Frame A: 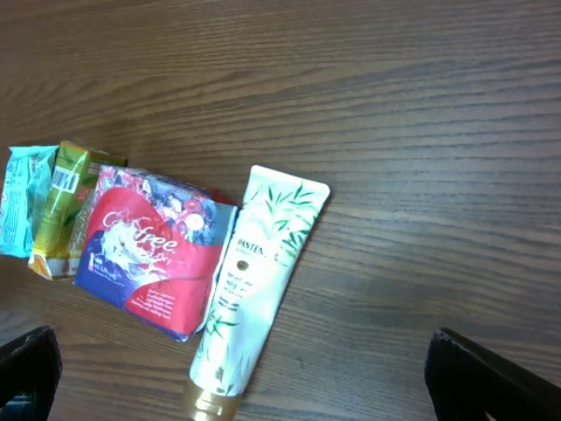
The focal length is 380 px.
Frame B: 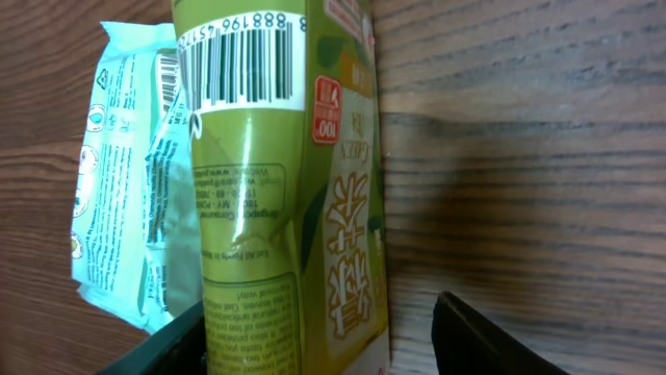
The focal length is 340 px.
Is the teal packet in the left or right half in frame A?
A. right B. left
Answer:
B
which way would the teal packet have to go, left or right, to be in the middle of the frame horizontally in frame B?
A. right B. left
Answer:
A
